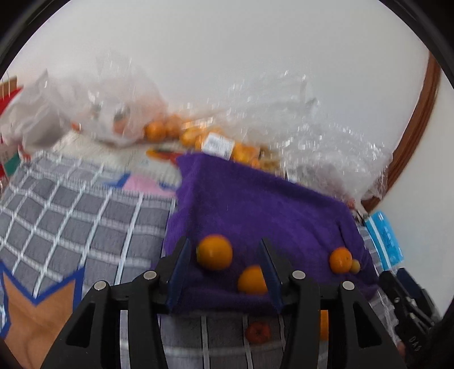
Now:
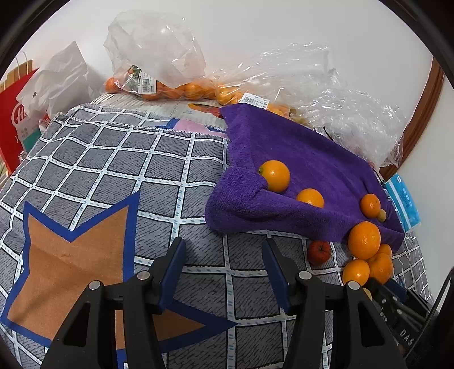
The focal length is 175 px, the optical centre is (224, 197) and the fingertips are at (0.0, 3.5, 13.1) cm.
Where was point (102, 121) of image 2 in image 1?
[60, 173]
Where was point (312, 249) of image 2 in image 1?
[248, 332]
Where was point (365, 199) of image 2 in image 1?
[335, 255]
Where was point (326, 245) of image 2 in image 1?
[264, 329]
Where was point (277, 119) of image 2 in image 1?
[240, 168]
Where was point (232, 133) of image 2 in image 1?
[181, 195]
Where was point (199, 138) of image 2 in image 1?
[146, 203]
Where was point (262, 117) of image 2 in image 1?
[221, 169]
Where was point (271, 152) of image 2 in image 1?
[226, 214]
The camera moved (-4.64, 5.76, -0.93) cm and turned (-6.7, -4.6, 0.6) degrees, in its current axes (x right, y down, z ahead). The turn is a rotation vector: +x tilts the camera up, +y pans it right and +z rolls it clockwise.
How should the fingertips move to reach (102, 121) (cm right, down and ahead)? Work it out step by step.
Match in image 1: (60, 173)
Lens distortion: too large to triangulate
Depth by eye ≈ 18.1 cm
Right of the camera ≈ -16.9 cm
Down from the camera ≈ -10.5 cm
From the fingertips = (right, down, depth) - fingertips = (-16.9, -10.5, 18.1) - (0.0, 3.5, 13.1) = (-16.9, -14.0, 5.0) cm
Between the fingers? no
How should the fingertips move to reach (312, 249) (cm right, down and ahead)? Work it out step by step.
Match in image 1: (248, 332)
Lens distortion: too large to triangulate
Depth by eye ≈ 13.8 cm
Right of the camera ≈ 7.9 cm
Down from the camera ≈ 4.7 cm
From the fingertips = (right, down, depth) - fingertips = (7.9, 4.7, 13.8) - (0.0, 3.5, 13.1) = (7.9, 1.2, 0.7) cm
Between the fingers? no
